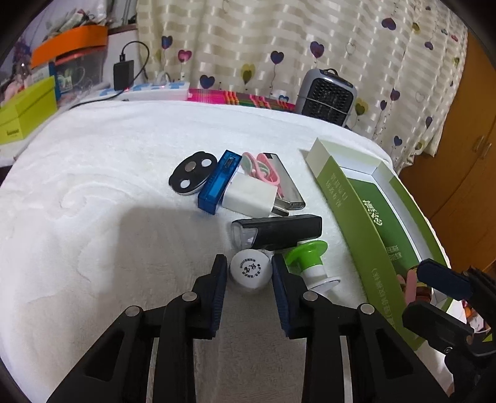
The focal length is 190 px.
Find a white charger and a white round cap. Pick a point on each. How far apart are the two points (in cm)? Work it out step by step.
White charger: pixel (251, 195), depth: about 14.7 cm
White round cap: pixel (250, 269), depth: about 10.7 cm
Gap across the image: about 4.6 cm
Depth gap = 14.7 - 10.7 = 4.0 cm
Distance = sqrt(gap across the image^2 + depth gap^2) = sqrt(4.6^2 + 4.0^2) = 6.1 cm
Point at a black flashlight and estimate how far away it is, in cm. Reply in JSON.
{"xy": [279, 231], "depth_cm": 12.7}
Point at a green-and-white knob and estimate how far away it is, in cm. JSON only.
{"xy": [308, 260], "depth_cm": 11.4}
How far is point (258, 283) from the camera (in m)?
0.104
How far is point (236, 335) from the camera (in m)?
0.097
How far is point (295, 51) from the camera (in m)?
0.430
